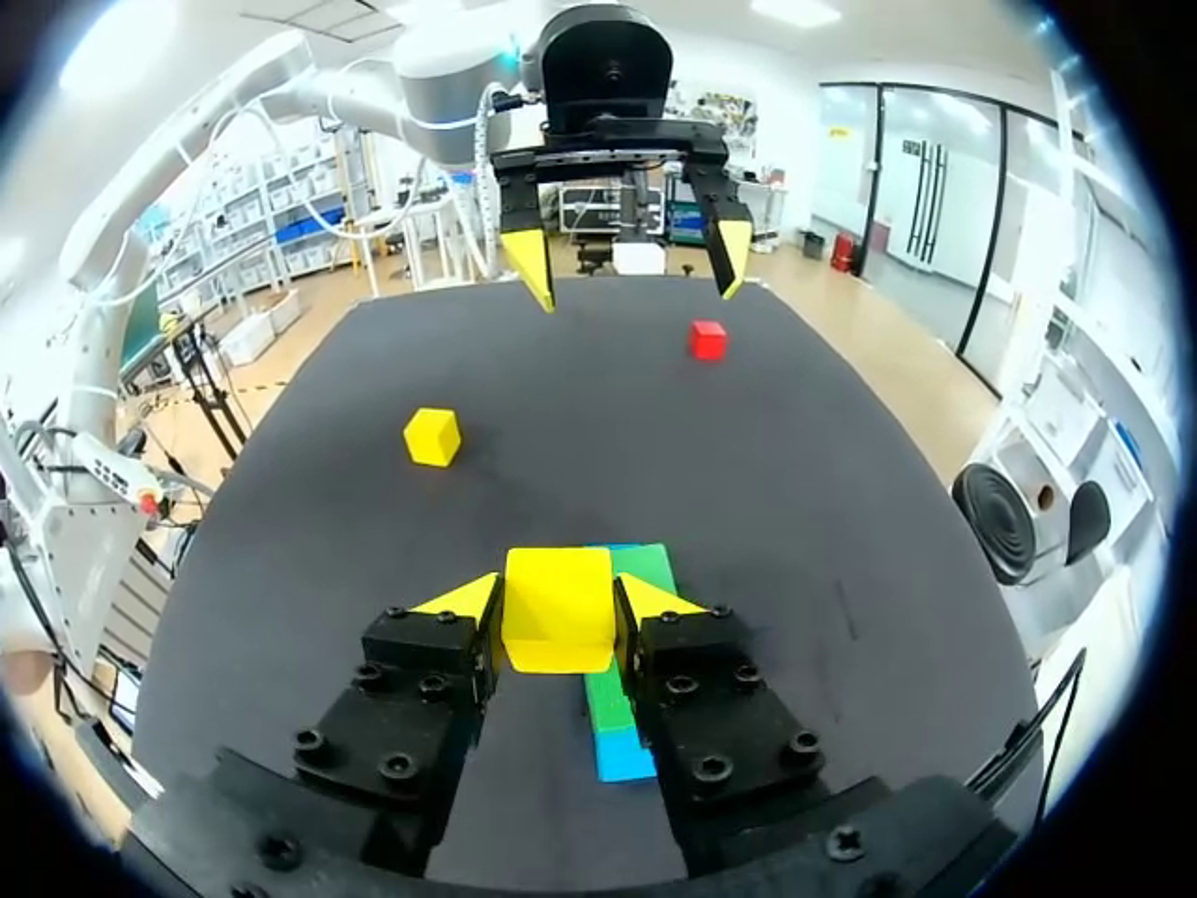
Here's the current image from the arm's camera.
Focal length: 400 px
Operator: In a horizontally flipped copy of this photo, is the yellow cube at (x=431, y=434) to the left or right of the red cube at (x=707, y=337)?
Robot: right
Operator: In the picture, if the red cube at (x=707, y=337) slid a little to the left, would the sideways gap between the red cube at (x=707, y=337) and the yellow cube at (x=431, y=434) widen?
Robot: no
